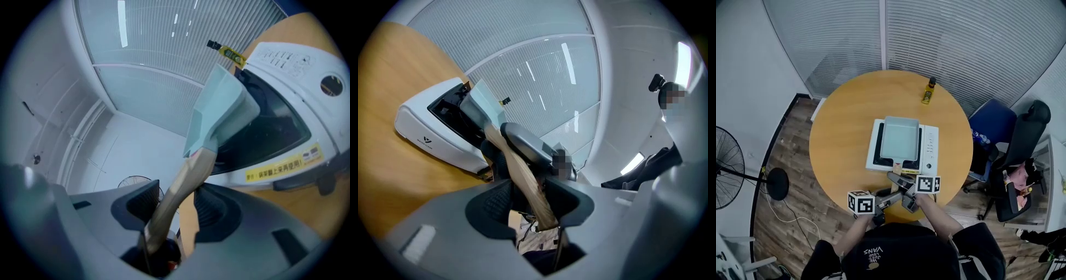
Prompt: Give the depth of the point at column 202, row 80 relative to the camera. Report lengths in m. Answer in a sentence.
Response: It's roughly 0.61 metres from the lens.

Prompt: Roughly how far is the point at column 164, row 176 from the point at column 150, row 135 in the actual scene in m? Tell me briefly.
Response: Best guess: 0.86 metres.

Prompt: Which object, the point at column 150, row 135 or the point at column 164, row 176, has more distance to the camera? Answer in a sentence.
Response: The point at column 150, row 135 lies farther out.

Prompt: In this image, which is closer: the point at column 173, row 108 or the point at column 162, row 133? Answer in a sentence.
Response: The point at column 173, row 108 is closest.

